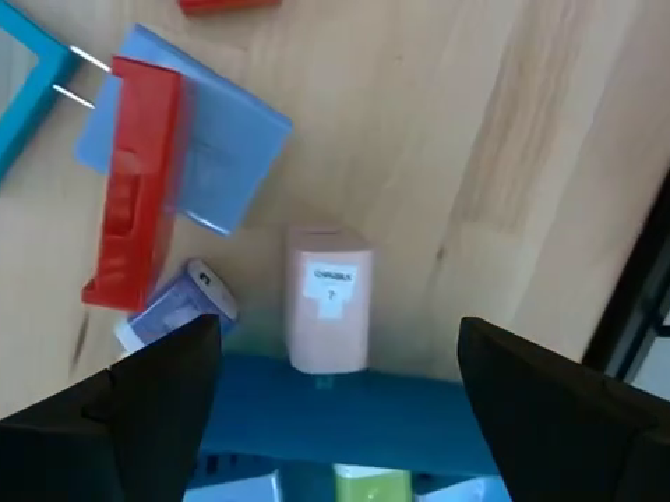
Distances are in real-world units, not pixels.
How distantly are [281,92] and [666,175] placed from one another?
17.4 cm

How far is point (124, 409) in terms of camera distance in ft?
0.196

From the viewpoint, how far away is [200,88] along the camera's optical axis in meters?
0.133

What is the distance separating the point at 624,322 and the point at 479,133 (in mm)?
123

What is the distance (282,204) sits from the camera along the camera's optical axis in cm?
17.6

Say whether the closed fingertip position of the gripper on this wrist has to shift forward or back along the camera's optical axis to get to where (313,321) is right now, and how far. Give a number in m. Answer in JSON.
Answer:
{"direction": "forward", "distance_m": 0.040}

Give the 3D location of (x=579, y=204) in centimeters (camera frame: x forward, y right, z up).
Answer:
(20.7, 10.6, 2.0)

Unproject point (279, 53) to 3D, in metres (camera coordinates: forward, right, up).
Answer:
(0.161, -0.020, 0.071)

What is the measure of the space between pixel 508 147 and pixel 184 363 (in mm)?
161

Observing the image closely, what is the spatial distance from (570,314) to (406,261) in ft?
0.291

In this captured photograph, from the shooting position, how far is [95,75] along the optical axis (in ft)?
0.489

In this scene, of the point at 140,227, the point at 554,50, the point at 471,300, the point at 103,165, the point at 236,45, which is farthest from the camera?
the point at 471,300

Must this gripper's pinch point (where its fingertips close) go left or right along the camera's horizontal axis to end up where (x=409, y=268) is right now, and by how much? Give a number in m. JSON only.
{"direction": "right", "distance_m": 0.031}

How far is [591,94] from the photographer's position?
19.3 centimetres

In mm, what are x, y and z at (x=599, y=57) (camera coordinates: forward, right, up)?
(189, 105, 77)

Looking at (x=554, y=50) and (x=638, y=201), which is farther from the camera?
(x=638, y=201)

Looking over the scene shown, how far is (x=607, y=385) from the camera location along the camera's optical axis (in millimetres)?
74

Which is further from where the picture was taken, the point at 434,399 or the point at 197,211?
the point at 434,399

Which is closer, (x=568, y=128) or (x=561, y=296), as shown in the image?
(x=568, y=128)

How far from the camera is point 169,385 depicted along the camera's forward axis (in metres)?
0.073

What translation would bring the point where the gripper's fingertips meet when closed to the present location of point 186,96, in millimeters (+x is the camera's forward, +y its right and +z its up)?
(5, -39, 60)

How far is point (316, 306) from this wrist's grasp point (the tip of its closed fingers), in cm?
3.9

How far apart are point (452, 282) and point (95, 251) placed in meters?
0.148

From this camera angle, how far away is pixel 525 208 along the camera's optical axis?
201mm

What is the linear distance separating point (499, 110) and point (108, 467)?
0.181 m

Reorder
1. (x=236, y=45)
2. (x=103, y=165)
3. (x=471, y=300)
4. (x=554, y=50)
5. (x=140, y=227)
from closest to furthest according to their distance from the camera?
(x=140, y=227)
(x=103, y=165)
(x=236, y=45)
(x=554, y=50)
(x=471, y=300)

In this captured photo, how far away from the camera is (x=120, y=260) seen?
0.108m
